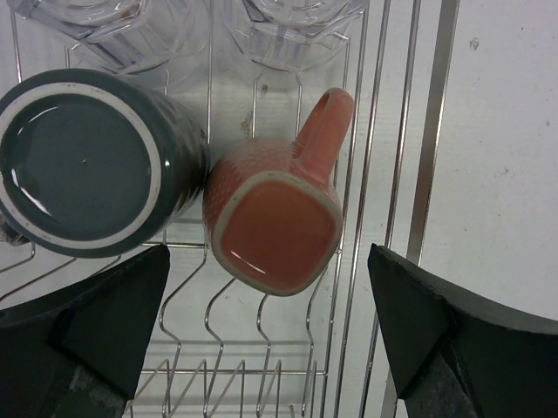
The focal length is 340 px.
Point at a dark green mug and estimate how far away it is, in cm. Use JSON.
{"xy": [105, 157], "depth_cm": 14.4}
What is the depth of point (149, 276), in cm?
12.7
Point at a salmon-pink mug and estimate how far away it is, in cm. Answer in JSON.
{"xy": [272, 208], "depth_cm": 13.7}
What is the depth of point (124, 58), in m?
0.165
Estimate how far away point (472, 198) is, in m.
0.285
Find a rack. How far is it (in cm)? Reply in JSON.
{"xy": [210, 379], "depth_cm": 30.5}
